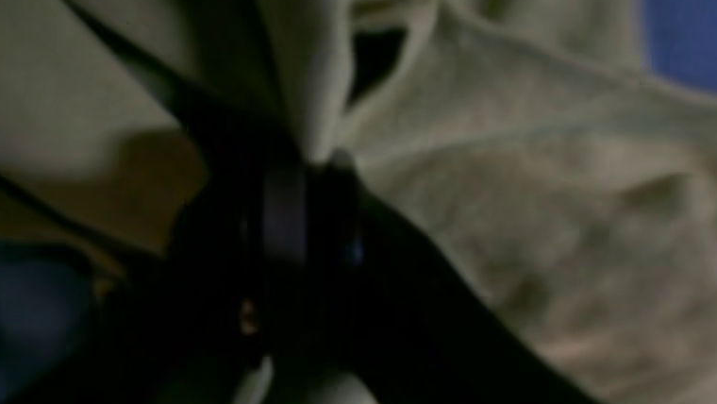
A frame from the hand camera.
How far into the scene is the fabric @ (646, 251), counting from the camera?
Its depth is about 13.1 centimeters.
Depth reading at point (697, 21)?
About 12.8 centimeters.
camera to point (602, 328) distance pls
Estimated at 13.1 centimeters.
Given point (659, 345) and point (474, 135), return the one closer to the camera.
Should be point (474, 135).
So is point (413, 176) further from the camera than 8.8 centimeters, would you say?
Yes
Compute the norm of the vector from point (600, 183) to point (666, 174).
2.0 centimeters
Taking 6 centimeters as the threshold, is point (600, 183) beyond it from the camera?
Yes
